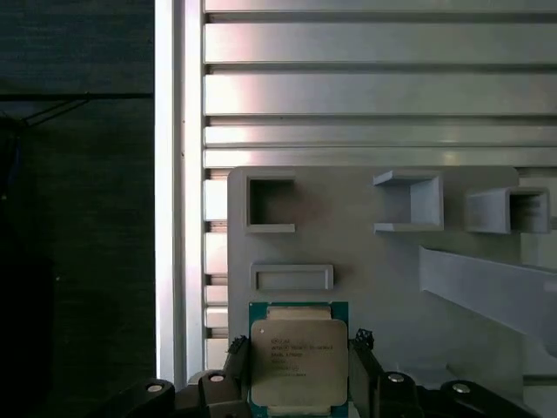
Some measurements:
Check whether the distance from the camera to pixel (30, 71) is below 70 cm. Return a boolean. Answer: False
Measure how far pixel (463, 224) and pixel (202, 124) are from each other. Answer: About 21 cm
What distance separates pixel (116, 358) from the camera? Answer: About 109 cm
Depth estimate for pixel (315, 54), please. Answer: About 26 cm
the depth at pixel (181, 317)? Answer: About 26 cm
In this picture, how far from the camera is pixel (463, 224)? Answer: About 25 cm
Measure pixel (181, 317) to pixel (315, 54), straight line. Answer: About 22 cm
